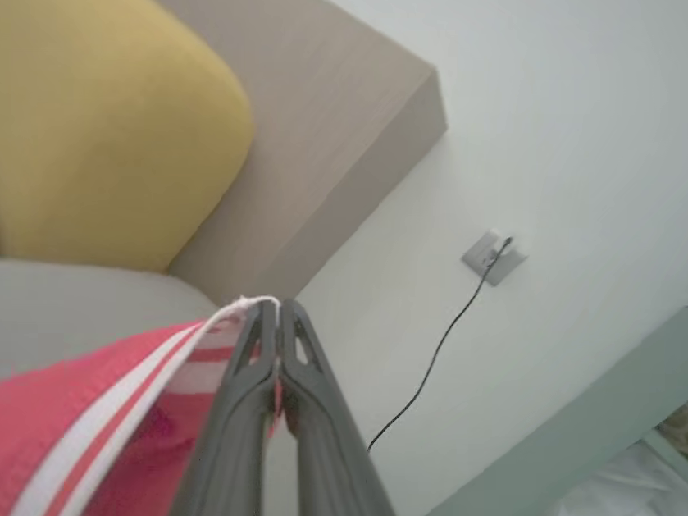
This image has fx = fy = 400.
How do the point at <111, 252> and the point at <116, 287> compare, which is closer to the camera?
point at <116, 287>
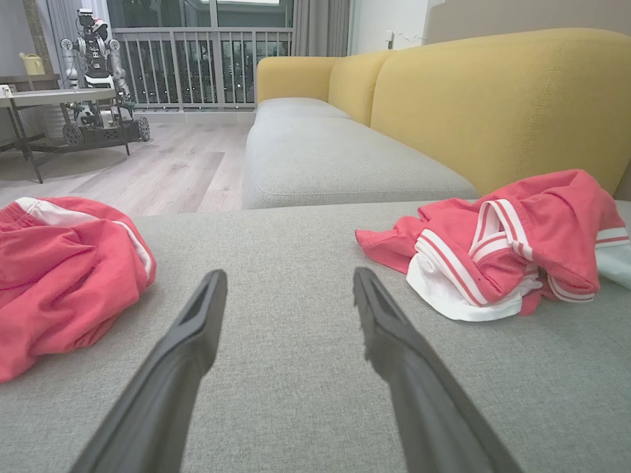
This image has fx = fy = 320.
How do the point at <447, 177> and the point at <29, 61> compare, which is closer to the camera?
point at <447, 177>
